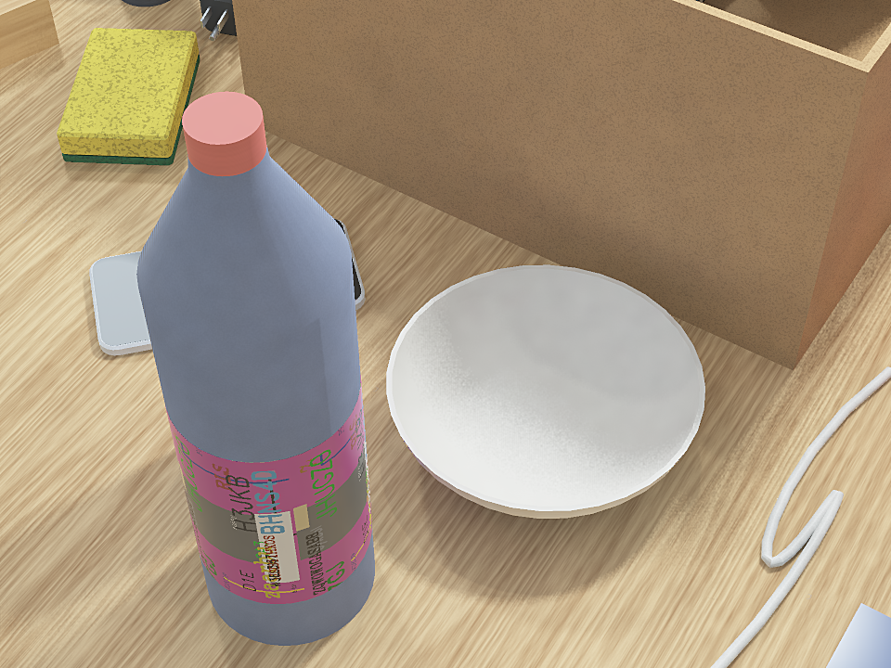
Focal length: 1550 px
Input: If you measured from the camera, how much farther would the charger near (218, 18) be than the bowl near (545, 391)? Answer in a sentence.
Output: The difference in camera distance, the charger near (218, 18) minus the bowl near (545, 391), is 21.1 cm.
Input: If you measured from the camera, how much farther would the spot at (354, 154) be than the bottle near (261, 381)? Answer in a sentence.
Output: The difference in camera distance, the spot at (354, 154) minus the bottle near (261, 381), is 37.6 cm.
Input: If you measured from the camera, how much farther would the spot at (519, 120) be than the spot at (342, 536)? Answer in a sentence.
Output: The difference in camera distance, the spot at (519, 120) minus the spot at (342, 536), is 15.8 cm.
